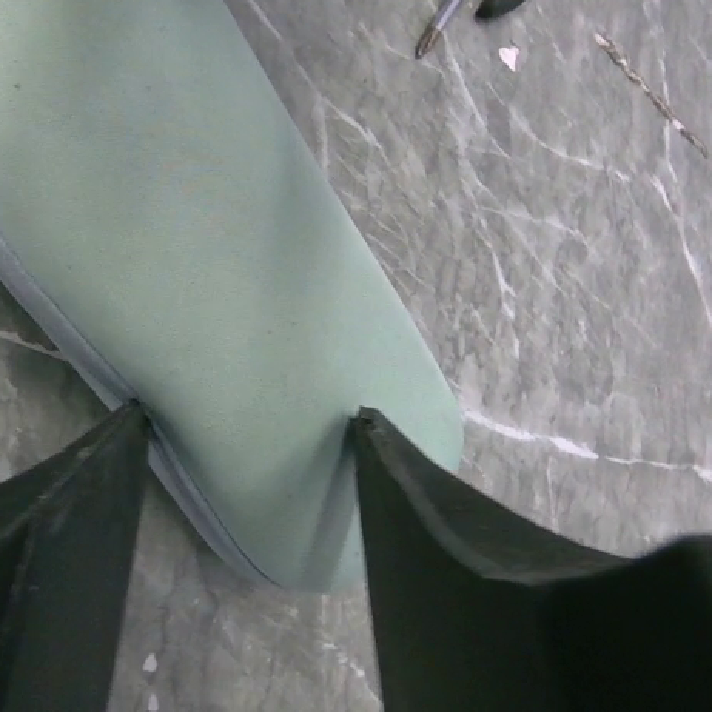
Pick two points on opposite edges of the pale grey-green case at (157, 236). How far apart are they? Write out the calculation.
Actual size ≈ 7.7 cm
Opposite edges: (36, 320), (301, 139)
Apparent size = √((301 - 36)² + (320 - 139)²) = 321 px
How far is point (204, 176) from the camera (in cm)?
14.7
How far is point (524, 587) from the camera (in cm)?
4.1
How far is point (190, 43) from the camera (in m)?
0.145
